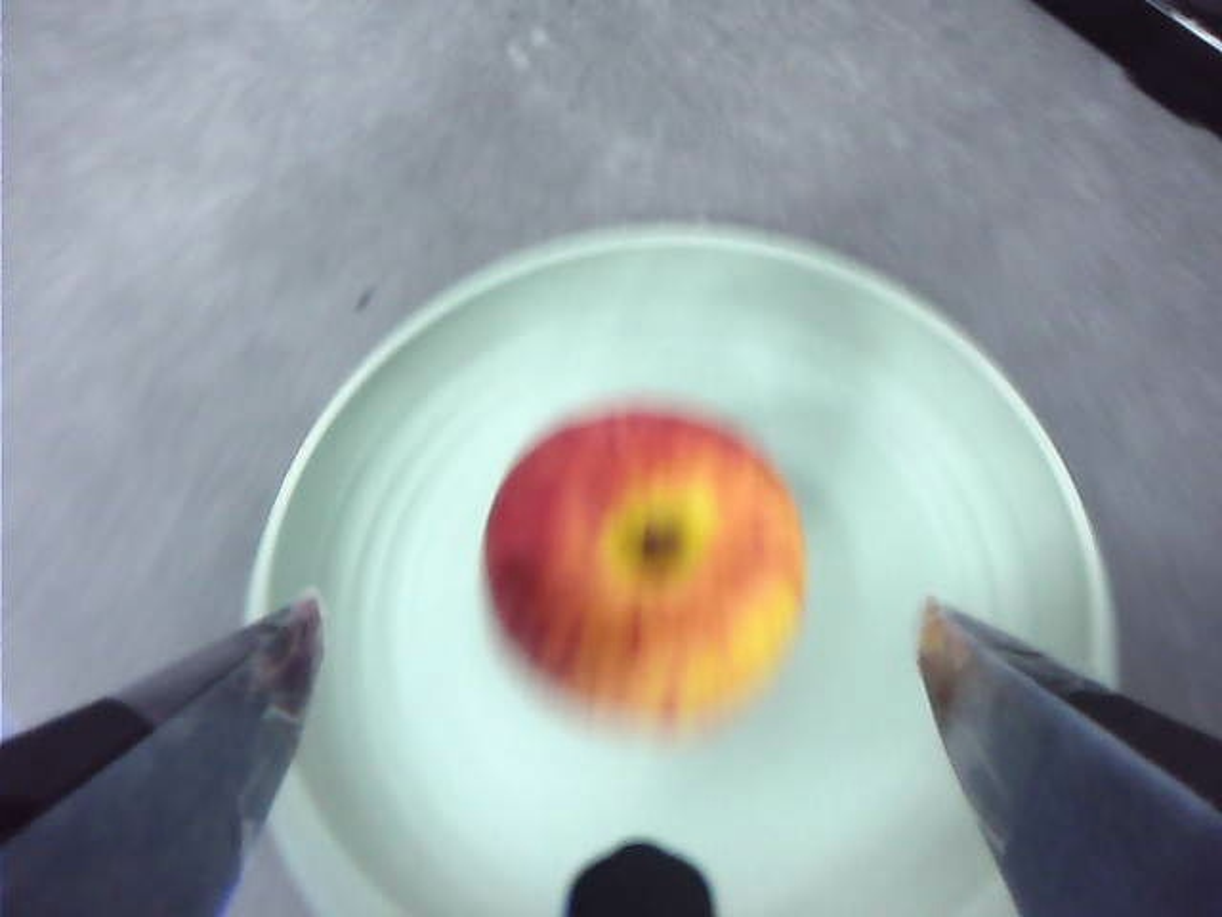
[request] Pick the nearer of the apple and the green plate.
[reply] the apple
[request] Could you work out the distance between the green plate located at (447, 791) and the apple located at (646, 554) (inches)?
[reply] 4 inches
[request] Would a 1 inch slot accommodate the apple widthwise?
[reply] nope
